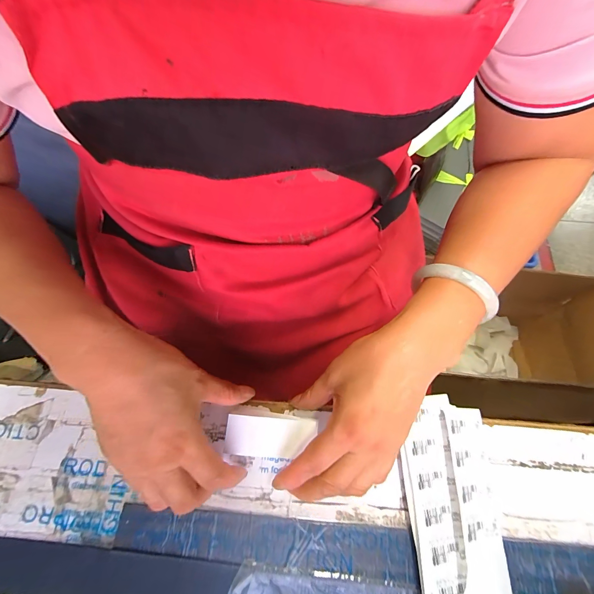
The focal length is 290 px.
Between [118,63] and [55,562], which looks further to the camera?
[55,562]

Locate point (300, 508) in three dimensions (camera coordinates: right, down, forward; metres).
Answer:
(0.003, 0.184, 0.251)

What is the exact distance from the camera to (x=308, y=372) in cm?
37.6

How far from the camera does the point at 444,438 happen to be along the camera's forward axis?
0.26m

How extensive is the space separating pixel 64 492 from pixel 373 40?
15.69 inches

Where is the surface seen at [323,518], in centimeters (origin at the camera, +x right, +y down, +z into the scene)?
(2.3, 19.1, 24.8)

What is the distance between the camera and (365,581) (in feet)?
0.77

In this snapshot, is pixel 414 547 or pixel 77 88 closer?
pixel 77 88

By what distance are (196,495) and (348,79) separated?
0.29 m

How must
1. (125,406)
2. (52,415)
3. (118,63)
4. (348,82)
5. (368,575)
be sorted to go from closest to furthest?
(118,63) < (348,82) < (125,406) < (368,575) < (52,415)

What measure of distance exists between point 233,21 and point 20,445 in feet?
1.20

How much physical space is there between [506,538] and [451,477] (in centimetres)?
6.6

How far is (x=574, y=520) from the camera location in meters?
0.25

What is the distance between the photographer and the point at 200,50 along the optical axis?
0.14 metres

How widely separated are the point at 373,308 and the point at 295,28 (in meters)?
0.27

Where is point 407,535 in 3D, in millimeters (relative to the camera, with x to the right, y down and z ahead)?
(93, 201, 243)

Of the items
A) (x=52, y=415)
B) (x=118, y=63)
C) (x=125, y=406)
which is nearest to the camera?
(x=118, y=63)

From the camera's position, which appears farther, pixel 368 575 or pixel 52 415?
pixel 52 415

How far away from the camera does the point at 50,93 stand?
0.14 metres

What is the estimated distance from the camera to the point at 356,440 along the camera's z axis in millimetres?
194

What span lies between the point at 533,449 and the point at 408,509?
5.27 inches

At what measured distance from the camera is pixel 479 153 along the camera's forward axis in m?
0.28

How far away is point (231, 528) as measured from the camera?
24.5 centimetres
